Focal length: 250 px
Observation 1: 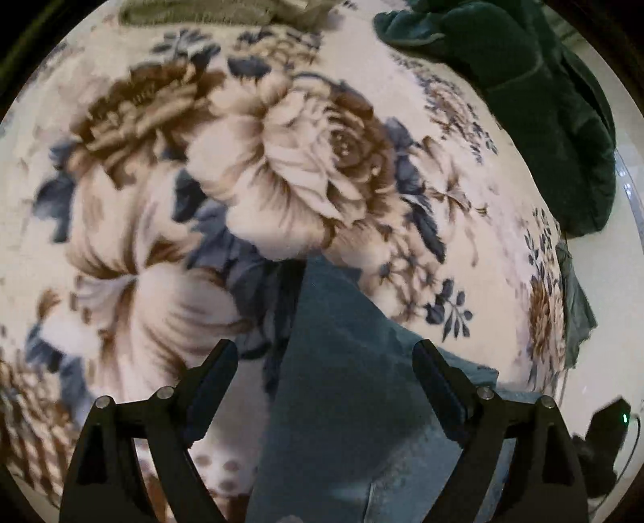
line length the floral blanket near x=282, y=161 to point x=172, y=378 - 170mm.
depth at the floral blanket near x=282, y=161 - 171mm.
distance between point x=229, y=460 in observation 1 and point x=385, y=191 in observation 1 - 253mm.
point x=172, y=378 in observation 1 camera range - 124mm.
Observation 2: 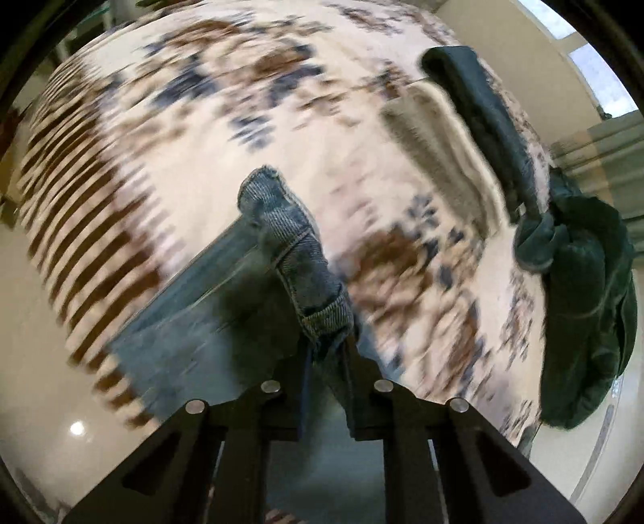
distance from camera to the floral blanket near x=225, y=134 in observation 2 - 277mm.
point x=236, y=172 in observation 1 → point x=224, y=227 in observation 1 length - 41mm.
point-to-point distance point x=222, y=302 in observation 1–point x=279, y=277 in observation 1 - 42mm.
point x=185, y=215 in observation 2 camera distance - 244mm.
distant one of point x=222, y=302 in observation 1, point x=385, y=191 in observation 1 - Point x=385, y=191 in observation 1.
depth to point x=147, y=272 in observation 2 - 219mm.
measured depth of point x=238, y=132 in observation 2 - 284mm.
